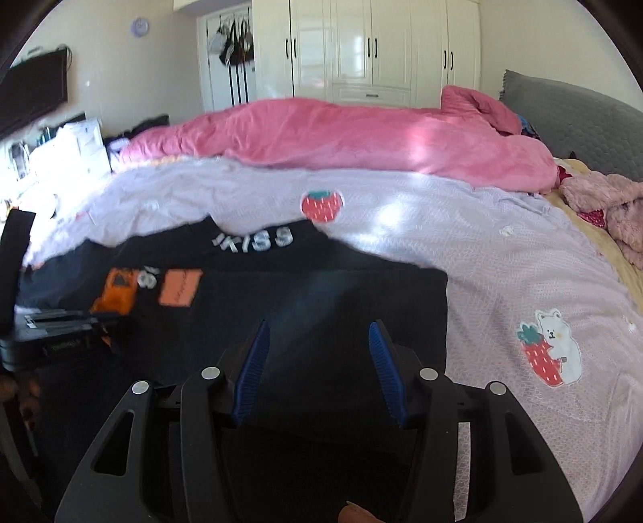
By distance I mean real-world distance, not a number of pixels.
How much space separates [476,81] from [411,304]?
2915 mm

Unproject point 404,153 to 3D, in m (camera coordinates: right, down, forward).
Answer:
(0.143, -0.186, 0.368)

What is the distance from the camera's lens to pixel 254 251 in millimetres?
249

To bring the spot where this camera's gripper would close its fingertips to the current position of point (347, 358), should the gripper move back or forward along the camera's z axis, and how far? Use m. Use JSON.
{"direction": "forward", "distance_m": 0.026}

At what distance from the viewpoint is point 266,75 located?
1938 millimetres

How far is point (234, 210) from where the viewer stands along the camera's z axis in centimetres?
32.8

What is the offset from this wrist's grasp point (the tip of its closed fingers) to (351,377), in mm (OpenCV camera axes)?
(19, 35, 15)

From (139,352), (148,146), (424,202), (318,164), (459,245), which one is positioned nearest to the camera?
(139,352)

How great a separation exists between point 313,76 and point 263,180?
2.32m

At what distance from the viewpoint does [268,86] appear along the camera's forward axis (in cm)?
203.1

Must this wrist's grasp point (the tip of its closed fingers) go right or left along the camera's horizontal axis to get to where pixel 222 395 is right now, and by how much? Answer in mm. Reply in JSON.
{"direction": "left", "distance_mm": 32}

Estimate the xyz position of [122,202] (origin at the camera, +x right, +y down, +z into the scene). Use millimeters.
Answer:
(-415, -132, 386)

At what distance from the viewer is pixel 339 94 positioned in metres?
2.04

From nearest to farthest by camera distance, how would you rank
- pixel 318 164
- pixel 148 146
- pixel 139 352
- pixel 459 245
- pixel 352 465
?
pixel 352 465, pixel 139 352, pixel 459 245, pixel 318 164, pixel 148 146

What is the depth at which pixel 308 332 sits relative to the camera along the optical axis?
0.17 m

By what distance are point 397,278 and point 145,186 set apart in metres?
0.54

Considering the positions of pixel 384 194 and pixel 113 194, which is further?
pixel 113 194

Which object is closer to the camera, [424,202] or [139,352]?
[139,352]

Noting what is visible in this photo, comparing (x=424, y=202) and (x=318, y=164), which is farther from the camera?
(x=318, y=164)

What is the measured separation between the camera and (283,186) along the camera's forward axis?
0.38 m

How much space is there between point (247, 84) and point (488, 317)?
11.305 feet

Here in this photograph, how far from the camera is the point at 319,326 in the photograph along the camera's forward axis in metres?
0.18

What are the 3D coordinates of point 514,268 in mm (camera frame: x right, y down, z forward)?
(228, 4, 222)

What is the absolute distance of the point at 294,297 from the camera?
0.660 feet

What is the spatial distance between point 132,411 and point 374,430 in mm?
120

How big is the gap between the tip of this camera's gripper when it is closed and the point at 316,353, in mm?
40

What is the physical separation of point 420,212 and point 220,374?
0.997ft
